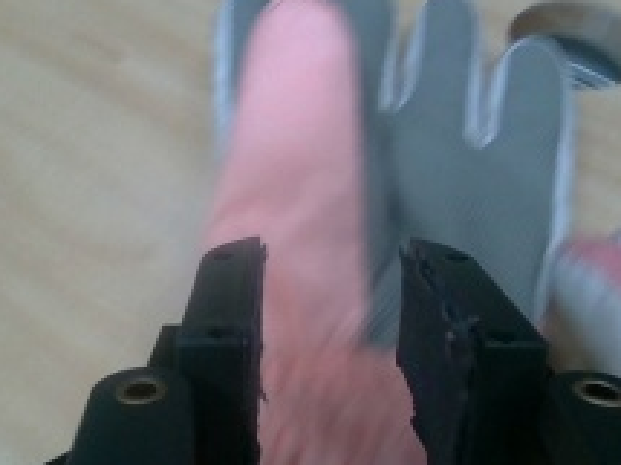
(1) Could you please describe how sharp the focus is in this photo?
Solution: Soft and quite blurry
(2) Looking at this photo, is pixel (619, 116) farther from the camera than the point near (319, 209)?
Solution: yes
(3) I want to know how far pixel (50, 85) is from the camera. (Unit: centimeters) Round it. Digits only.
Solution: 24
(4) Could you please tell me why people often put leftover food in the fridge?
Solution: The cold slows the growth of bacteria, so the food stays fresh for longer.
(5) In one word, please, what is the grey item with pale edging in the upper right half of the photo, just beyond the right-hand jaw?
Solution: Glove
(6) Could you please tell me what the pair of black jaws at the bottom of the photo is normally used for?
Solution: They are normally used for gripping and picking up objects.
